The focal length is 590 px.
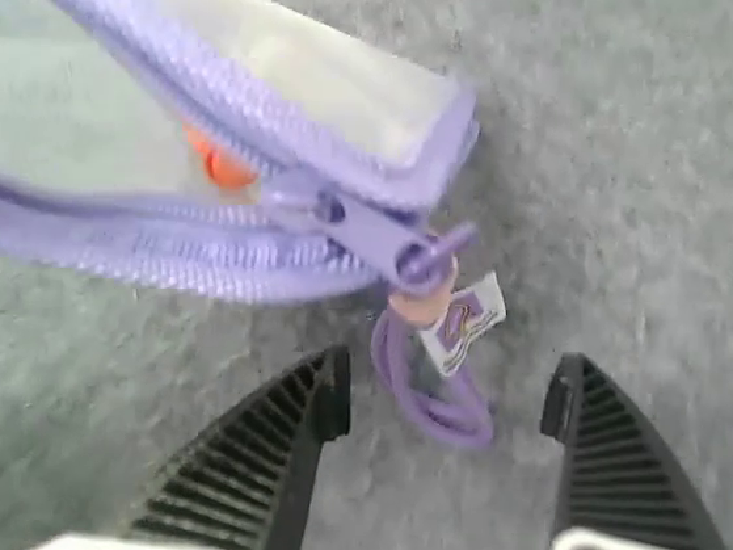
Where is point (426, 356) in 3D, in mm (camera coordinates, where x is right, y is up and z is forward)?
(24, -32, 234)

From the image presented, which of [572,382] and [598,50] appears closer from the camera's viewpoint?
[572,382]

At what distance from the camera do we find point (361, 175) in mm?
96

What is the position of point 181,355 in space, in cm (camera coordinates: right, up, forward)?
(-7.2, -3.1, 23.7)

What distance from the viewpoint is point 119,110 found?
0.277m

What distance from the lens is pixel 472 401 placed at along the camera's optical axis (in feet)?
0.738

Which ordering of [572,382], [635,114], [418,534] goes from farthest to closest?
[635,114] > [418,534] > [572,382]

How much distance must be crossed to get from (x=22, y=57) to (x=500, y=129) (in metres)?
0.228

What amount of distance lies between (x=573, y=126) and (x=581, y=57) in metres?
0.040

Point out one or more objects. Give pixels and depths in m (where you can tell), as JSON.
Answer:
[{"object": "small white tag", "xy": [468, 322]}, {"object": "zip slider", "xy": [362, 227], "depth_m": 0.096}]

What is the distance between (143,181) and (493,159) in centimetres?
15.4

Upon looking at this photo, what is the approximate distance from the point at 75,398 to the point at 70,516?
0.042m

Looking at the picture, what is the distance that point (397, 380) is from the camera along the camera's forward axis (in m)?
0.224

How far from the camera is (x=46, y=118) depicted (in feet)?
0.908

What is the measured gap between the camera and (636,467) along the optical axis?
0.092 metres

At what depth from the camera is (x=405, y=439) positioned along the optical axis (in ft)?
0.729

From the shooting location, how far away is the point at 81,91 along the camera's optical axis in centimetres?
28.1

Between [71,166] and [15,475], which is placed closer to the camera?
[15,475]
